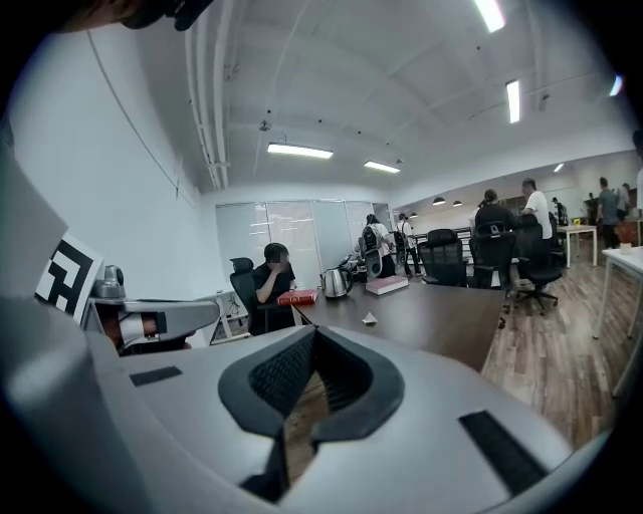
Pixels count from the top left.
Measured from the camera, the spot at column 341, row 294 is 99.0 cm away.
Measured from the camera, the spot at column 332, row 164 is 396.4 cm away.
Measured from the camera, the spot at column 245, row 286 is 139.4 cm away.
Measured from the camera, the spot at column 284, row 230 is 339.4 cm away.
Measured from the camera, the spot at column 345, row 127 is 289.7 cm away.
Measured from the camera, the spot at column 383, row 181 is 500.1 cm away.
